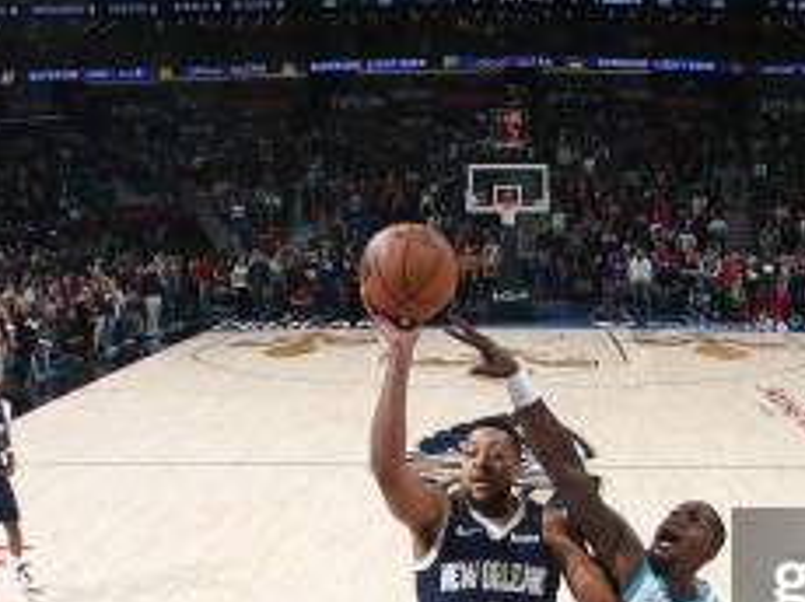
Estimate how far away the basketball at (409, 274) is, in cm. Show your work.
Opposite edges: (409, 221), (409, 327)
Real size ≈ 29.0 cm
Apparent size = 327 - 221 = 106 px
Focal length ≈ 1320 px
Depth = focal length * real size / apparent size = 1320 * 29.0 / 106 = 361.1 cm
